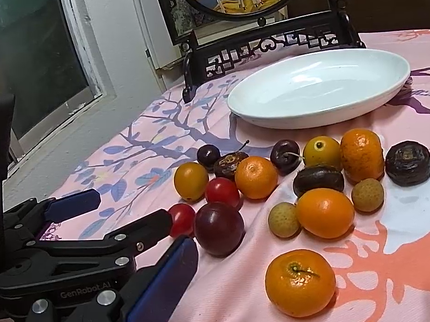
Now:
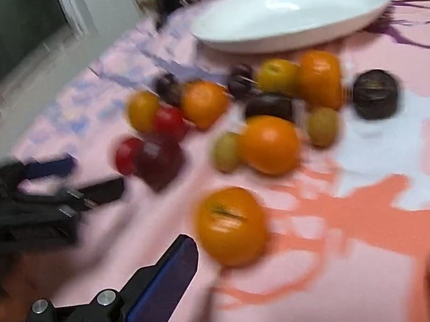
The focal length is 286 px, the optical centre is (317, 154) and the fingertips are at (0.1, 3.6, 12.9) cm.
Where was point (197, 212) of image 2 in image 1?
[267, 272]
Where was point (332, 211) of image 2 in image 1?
[383, 266]
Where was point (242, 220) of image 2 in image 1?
[315, 276]
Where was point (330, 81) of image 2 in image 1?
[371, 155]
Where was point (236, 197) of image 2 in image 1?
[308, 257]
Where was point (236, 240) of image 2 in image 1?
[309, 294]
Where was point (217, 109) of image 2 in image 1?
[269, 182]
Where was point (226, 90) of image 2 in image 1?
[271, 163]
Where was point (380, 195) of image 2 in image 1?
[422, 249]
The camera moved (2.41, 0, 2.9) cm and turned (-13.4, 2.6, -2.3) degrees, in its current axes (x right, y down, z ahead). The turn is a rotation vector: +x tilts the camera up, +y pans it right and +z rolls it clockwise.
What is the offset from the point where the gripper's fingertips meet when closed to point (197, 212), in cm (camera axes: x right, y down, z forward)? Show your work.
In image 1: (267, 272)
Lens distortion: too large to triangulate
Estimated depth ≈ 12.7 cm
Right of the camera ≈ -5.8 cm
Down from the camera ≈ 2.8 cm
Offset = (right, down, depth) − fingertips = (-5.8, 2.8, 12.7) − (0.1, 3.6, 12.9) = (-5.9, -0.8, -0.2) cm
Between the fingers? no
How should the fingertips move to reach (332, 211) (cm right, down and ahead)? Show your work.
In image 1: (383, 266)
Lens distortion: too large to triangulate
Estimated depth ≈ 15.4 cm
Right of the camera = (x − centre x) × depth / focal length = (332 − 317) × 15.4 / 286 = 0.8 cm
Down from the camera = (y − centre y) × depth / focal length = (211 − 154) × 15.4 / 286 = 3.1 cm
Offset = (right, down, depth) − fingertips = (0.8, 3.1, 15.4) − (0.1, 3.6, 12.9) = (0.7, -0.5, 2.5) cm
Between the fingers? no
